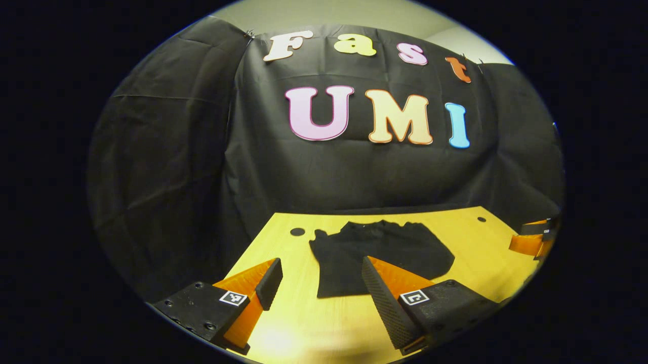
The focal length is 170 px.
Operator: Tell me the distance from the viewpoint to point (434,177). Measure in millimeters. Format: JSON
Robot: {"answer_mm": 663}
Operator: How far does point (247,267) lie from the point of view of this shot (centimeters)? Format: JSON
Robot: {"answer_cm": 32.0}
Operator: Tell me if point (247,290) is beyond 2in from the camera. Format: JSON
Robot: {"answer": true}
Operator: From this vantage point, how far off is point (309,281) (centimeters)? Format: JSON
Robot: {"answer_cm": 29.2}
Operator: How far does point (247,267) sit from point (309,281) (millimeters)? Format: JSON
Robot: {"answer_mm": 163}
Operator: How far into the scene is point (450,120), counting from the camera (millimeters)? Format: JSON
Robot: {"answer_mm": 584}
